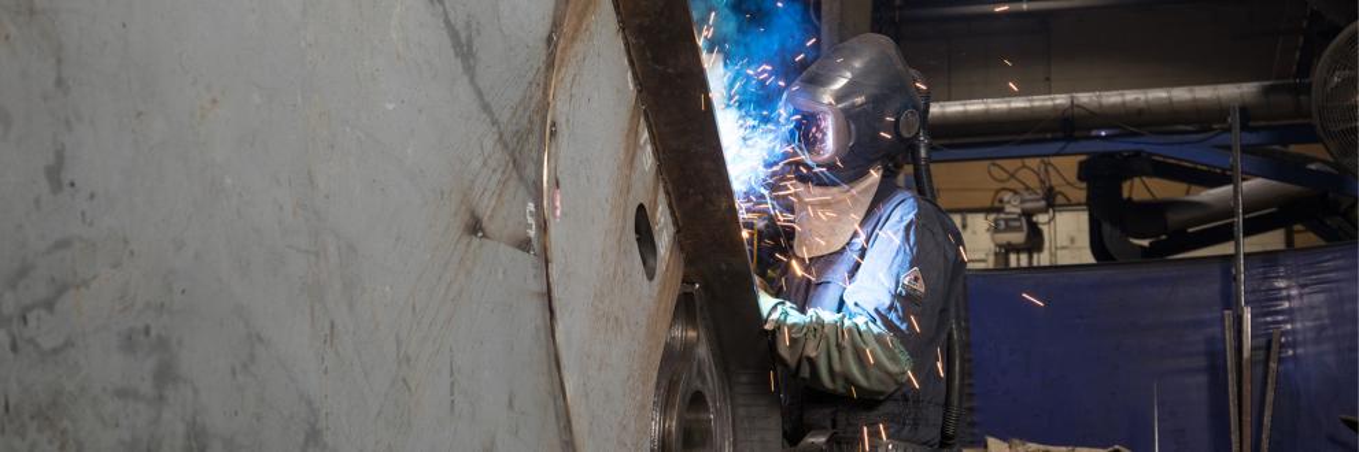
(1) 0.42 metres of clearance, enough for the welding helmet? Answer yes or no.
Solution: yes
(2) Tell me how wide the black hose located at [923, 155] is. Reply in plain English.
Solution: The black hose located at [923, 155] is roughly 0.04 metres across.
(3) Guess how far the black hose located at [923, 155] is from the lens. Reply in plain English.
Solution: The photo places the black hose located at [923, 155] at a depth of 4.55 metres.
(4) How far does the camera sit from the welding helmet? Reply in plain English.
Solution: Measured from the camera, the welding helmet is 4.30 metres away.
